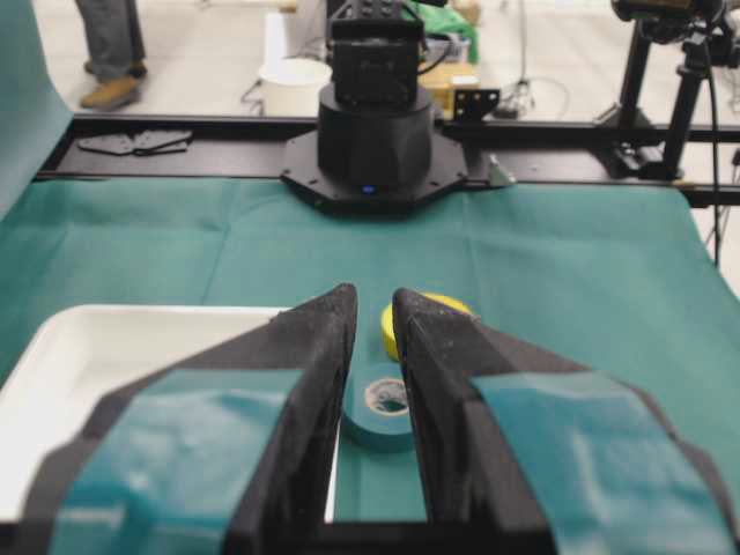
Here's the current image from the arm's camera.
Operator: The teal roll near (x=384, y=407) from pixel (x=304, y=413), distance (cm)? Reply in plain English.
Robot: Around 43.7 cm, point to point.
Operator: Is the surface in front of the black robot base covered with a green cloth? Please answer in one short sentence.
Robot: Yes, the surface is covered with a green cloth.
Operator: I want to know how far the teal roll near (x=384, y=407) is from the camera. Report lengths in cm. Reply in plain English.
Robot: Looks like 50.7 cm.
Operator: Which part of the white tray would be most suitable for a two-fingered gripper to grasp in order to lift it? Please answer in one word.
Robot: Rim
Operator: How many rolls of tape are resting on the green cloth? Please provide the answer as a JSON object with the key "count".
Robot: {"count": 2}
